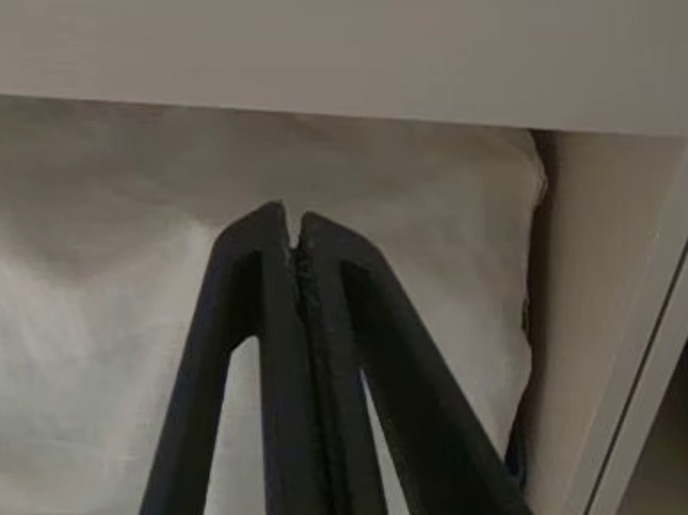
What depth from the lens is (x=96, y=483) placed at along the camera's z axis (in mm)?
778

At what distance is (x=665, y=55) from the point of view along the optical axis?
1.681 ft

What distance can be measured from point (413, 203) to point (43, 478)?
319 millimetres

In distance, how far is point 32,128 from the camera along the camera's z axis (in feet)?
2.59

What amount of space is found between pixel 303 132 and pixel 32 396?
26.0 cm

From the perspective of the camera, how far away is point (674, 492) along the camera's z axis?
0.89 m

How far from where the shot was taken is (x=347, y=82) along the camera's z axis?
0.52m

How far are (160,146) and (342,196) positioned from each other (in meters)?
0.13

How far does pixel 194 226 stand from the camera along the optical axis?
2.393 ft

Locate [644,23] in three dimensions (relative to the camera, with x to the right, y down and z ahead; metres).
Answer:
(0.122, -0.097, 0.501)

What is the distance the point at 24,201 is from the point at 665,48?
42.4cm

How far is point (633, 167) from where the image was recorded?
24.59 inches

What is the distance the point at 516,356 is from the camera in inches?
30.89

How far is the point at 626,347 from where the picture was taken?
639mm

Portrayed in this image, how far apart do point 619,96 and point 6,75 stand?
0.27 meters

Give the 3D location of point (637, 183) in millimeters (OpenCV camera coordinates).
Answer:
(147, -38, 616)

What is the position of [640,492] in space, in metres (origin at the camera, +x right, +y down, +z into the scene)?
(0.215, 0.174, 0.883)
